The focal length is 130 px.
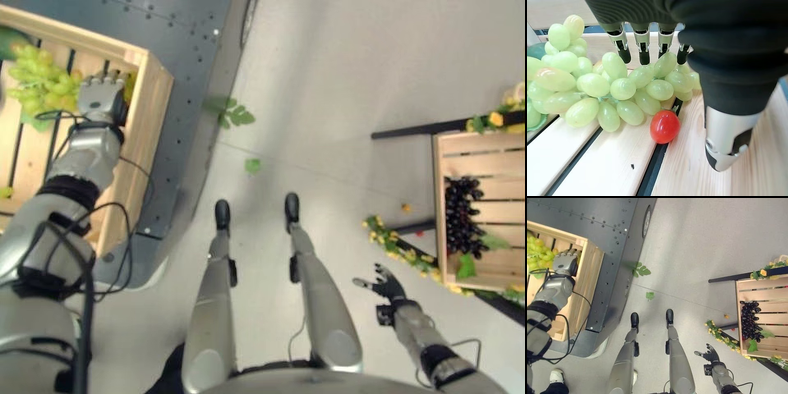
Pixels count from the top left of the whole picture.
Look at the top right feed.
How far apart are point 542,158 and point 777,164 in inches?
8.71

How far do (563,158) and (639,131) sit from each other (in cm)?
8.1

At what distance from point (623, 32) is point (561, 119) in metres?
0.140

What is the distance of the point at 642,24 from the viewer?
0.118 metres

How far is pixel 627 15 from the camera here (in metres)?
0.077

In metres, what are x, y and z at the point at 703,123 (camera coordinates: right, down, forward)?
(0.049, 0.021, 0.144)

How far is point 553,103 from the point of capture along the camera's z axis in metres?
0.130

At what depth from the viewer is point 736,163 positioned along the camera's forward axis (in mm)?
108

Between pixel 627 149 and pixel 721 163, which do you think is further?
pixel 627 149

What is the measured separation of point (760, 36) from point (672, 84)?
0.379ft

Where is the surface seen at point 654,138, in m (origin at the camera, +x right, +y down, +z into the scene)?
(-0.006, 0.032, 0.125)

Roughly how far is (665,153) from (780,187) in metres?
0.091

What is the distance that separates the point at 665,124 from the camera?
12.4 cm

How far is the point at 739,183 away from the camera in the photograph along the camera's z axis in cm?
9.8

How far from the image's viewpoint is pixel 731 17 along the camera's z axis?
0.040 metres

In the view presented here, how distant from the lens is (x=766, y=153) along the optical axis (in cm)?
10.9

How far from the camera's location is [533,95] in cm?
13.2

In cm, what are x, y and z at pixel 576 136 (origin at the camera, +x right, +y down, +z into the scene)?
(-9.8, 3.7, 15.1)

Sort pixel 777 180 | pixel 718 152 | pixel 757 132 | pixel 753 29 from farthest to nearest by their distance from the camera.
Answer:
1. pixel 757 132
2. pixel 777 180
3. pixel 718 152
4. pixel 753 29

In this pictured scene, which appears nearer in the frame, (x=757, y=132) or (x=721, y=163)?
(x=721, y=163)

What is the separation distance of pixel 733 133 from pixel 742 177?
6.4 cm

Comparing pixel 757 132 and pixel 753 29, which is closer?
pixel 753 29

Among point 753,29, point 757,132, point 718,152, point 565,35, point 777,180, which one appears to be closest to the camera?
point 753,29
